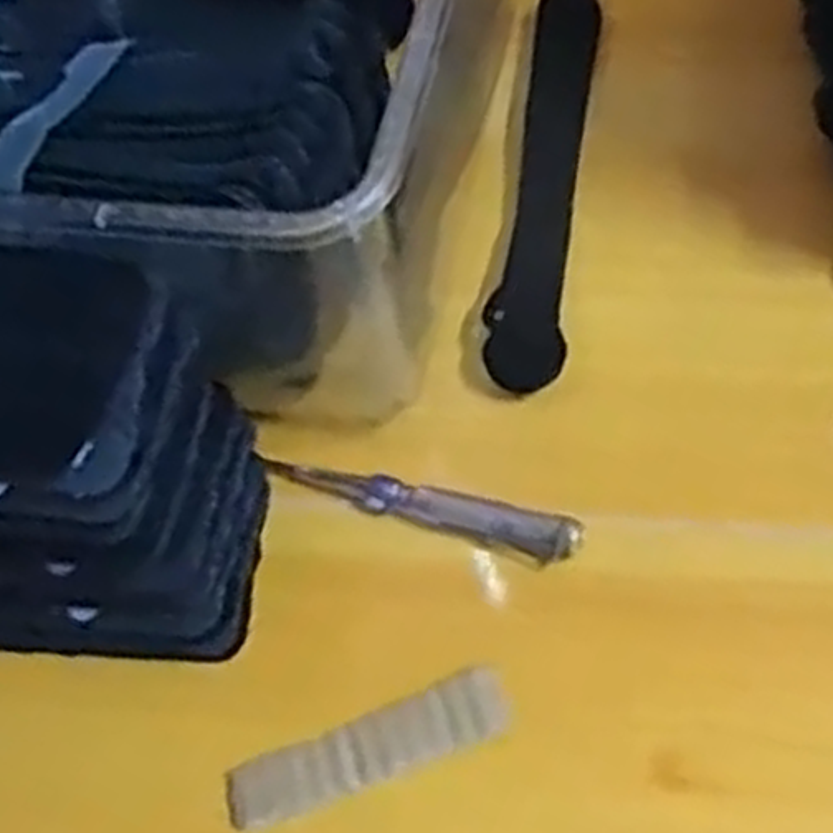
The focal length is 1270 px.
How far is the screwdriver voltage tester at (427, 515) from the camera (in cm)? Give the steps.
Edge pixels: (268, 474), (579, 545)
True size ≈ 10.8 cm
Size in pixels = √((579 − 268)² + (545 − 474)²) = 319 px
Distance from the camera = focal length × true size ÷ size in pixels = 1270 × 10.8 ÷ 319 = 43.0 cm
